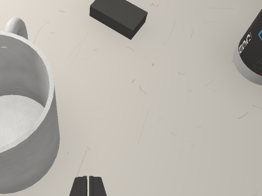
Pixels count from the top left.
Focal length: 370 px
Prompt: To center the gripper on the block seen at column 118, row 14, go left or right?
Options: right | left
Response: right

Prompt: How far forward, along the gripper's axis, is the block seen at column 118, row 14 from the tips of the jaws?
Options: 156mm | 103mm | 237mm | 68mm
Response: 237mm

